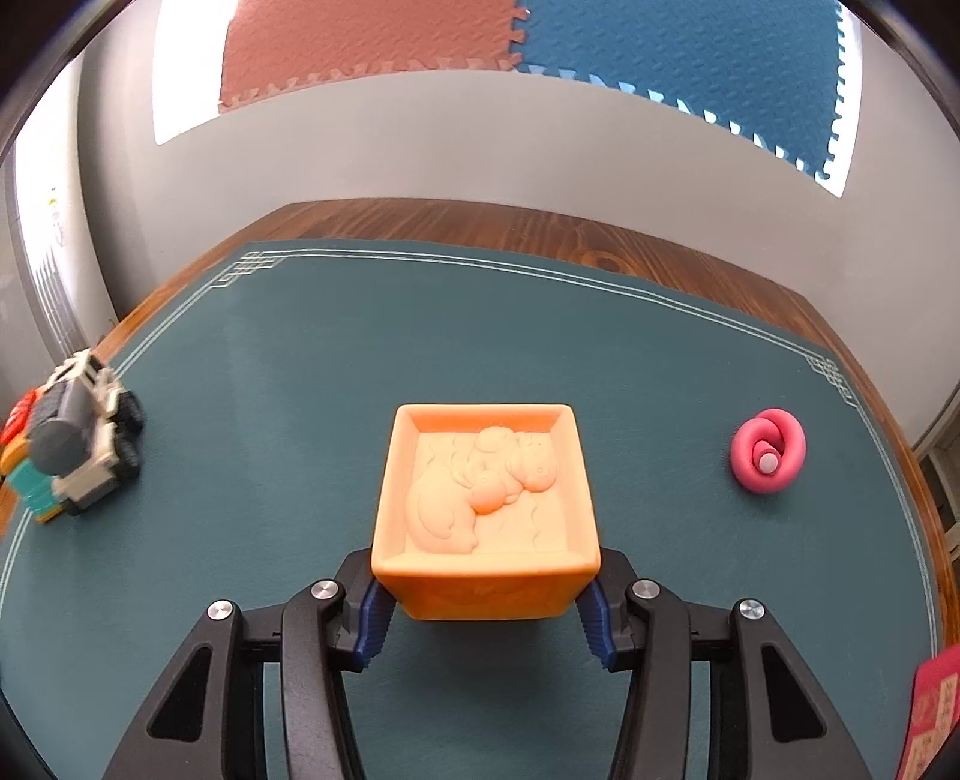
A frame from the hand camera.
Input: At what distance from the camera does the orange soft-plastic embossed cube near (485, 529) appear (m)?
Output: About 0.09 meters
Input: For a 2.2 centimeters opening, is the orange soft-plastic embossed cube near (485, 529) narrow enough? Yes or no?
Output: No
